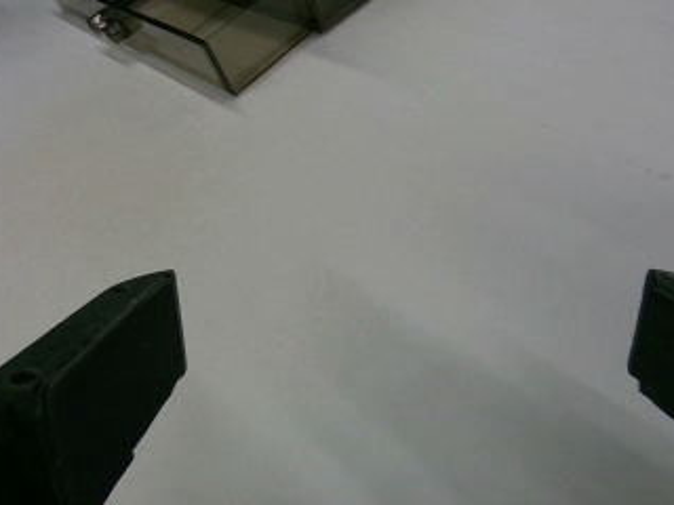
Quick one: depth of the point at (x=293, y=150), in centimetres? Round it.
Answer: Approx. 20 cm.
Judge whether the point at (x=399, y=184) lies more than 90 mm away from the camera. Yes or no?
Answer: Yes.
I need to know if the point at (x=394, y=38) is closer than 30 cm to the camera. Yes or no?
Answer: Yes.
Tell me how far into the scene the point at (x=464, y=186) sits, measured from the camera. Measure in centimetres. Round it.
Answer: Approx. 17 cm.
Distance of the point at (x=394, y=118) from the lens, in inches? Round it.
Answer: Approx. 8 in.
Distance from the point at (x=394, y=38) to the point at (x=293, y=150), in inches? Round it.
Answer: Approx. 4 in.
